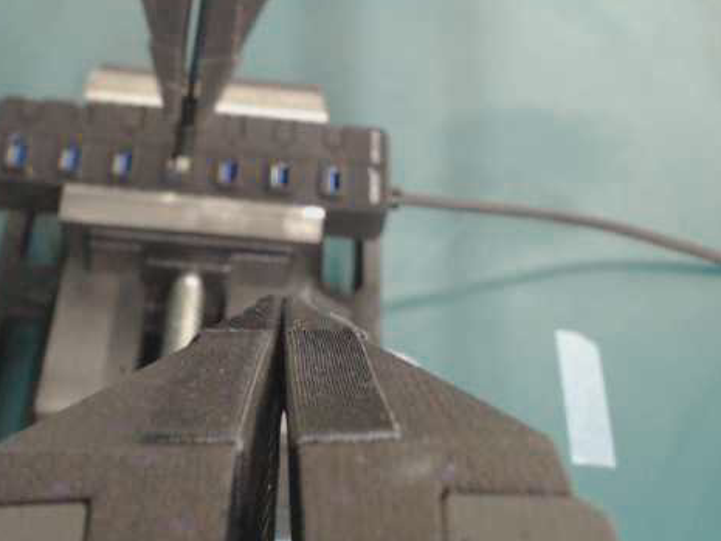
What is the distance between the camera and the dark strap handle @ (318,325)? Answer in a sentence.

I can't answer that: there isn't a dark strap handle in the photo.

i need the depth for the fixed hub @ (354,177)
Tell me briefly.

Depth: 38.8 cm.

